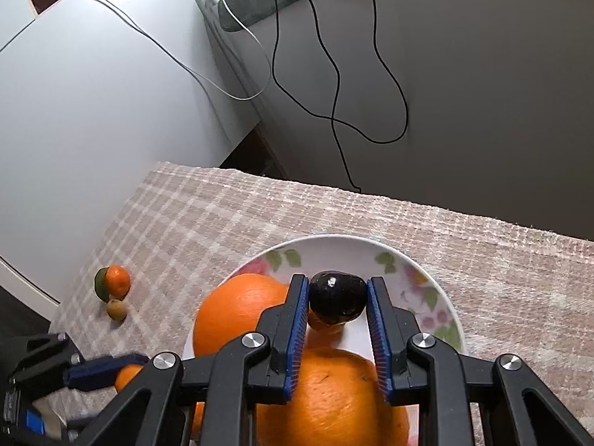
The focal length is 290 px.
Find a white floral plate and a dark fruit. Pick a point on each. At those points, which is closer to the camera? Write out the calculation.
White floral plate: pixel (436, 321), depth ≈ 14.0 cm
Dark fruit: pixel (336, 295), depth ≈ 11.4 cm
Compare the depths: 11.4 < 14.0
Closer: dark fruit
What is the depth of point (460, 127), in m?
0.454
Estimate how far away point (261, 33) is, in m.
0.464
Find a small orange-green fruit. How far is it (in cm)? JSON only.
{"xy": [117, 310], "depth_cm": 24.7}
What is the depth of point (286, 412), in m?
0.088
